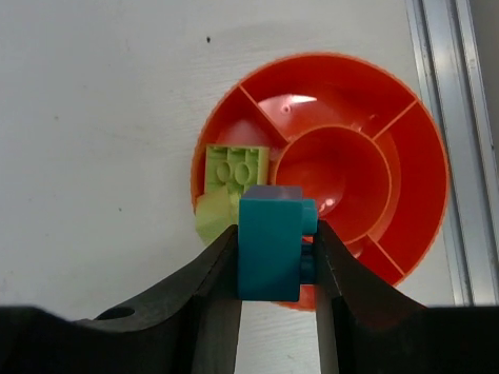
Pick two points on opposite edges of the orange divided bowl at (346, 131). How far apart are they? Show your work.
Actual span ≈ 14.6 cm
Opposite edges: (214, 108), (447, 199)
Apparent span = sqrt((447 - 214)^2 + (199 - 108)^2) = 250 px
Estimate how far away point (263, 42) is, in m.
0.324
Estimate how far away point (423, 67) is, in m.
0.347
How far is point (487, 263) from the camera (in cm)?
36.4
